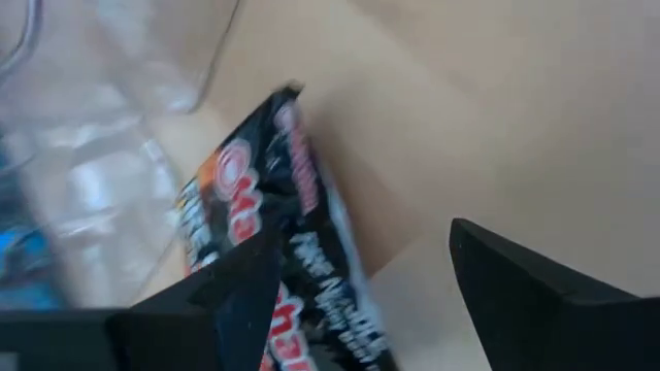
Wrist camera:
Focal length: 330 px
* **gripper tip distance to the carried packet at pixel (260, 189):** 4.6 centimeters
